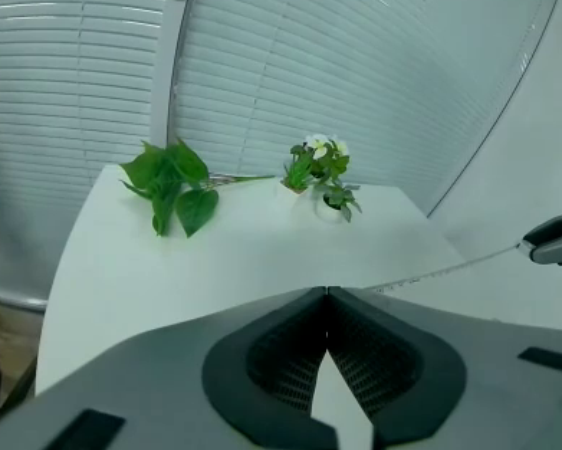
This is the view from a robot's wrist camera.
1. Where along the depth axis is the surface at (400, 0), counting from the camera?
26.0 cm
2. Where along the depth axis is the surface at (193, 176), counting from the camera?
35.3 cm
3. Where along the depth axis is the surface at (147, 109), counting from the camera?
35.3 cm
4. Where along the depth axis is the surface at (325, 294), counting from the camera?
10.8 cm
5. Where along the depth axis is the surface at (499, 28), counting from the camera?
28.1 cm
